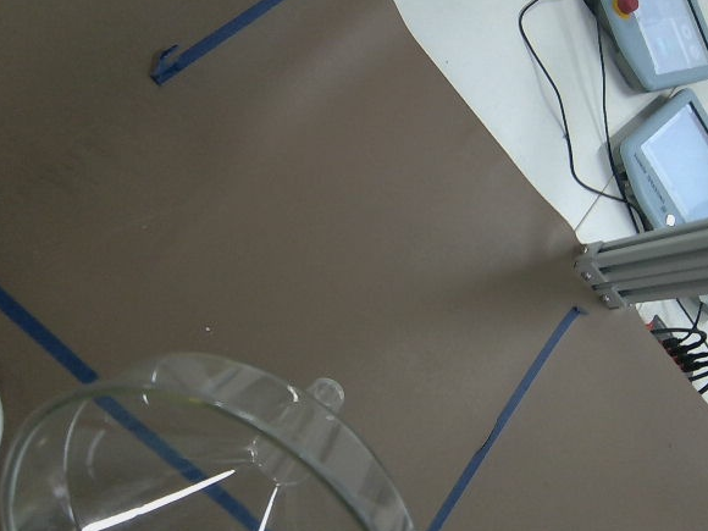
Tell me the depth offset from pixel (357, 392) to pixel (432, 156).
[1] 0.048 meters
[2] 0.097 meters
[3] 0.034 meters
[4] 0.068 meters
4
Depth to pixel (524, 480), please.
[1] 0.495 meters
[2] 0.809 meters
1
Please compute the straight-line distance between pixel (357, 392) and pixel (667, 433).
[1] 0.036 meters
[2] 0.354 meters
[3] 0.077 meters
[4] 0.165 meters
2
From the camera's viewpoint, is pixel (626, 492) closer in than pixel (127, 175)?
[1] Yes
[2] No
2
